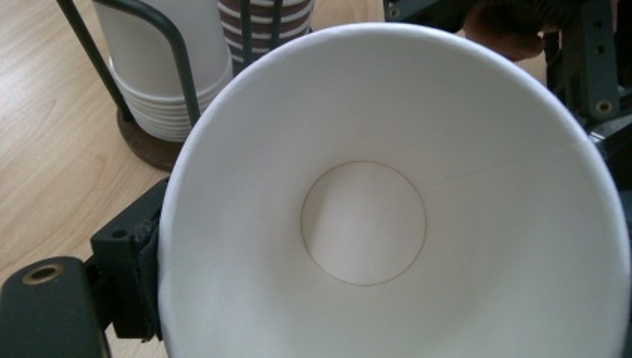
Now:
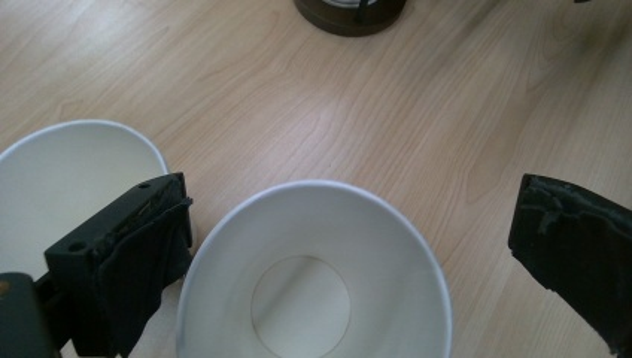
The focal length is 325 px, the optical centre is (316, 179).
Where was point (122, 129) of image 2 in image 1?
out of view
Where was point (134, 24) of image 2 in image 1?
out of view
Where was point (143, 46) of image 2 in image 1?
out of view
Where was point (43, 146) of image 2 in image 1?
out of view
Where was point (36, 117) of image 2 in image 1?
out of view
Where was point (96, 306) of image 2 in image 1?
on the gripper
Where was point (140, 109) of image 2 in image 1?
out of view
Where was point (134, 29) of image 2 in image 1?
out of view
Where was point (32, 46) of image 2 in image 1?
out of view
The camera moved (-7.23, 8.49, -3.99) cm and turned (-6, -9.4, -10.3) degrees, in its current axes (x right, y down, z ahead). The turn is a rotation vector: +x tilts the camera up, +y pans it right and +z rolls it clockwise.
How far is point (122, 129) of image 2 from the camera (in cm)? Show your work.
In image 1: out of view, so can't triangulate
Depth ≈ 13.9 cm
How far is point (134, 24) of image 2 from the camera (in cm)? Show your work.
In image 1: out of view, so can't triangulate
Depth ≈ 27.3 cm
